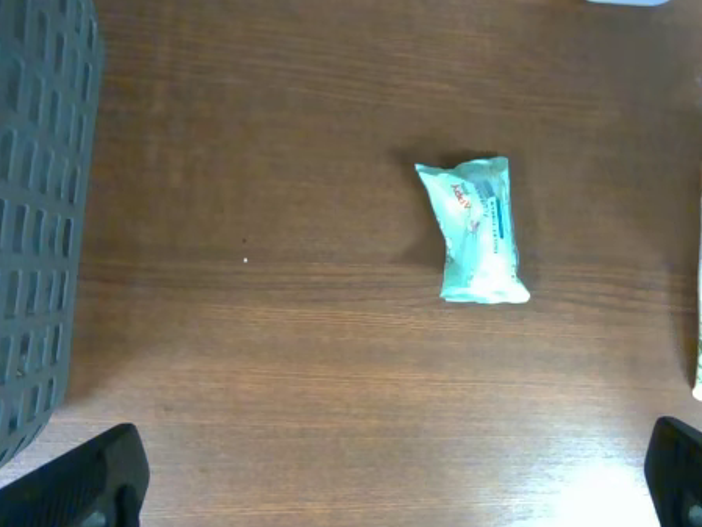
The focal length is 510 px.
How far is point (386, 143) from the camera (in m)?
0.434
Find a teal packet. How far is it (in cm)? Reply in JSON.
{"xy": [469, 188], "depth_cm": 39.9}
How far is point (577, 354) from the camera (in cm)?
44.9
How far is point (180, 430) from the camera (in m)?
0.403
